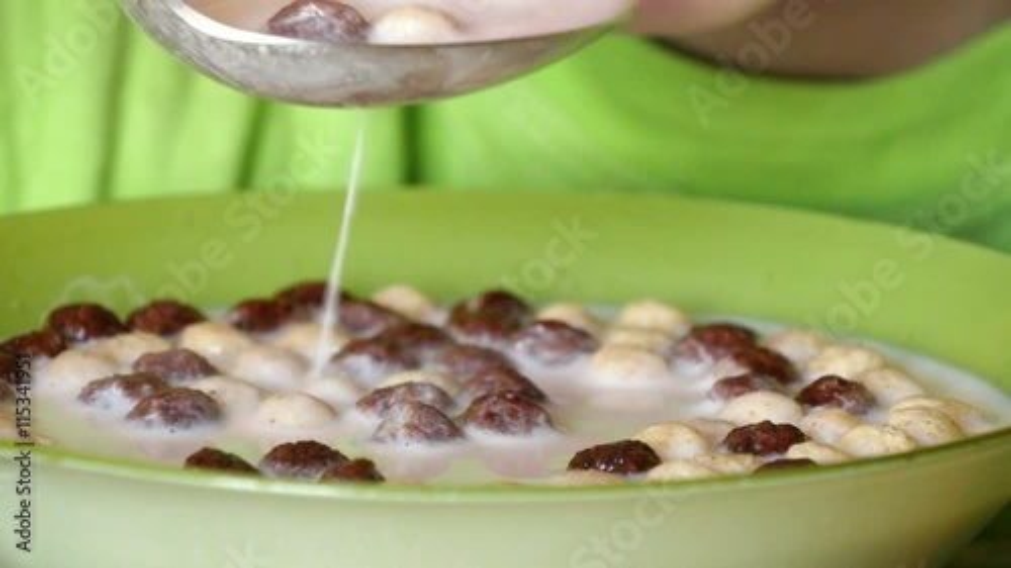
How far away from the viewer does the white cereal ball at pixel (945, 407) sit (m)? 0.399 m
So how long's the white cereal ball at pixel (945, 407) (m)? 0.012 m
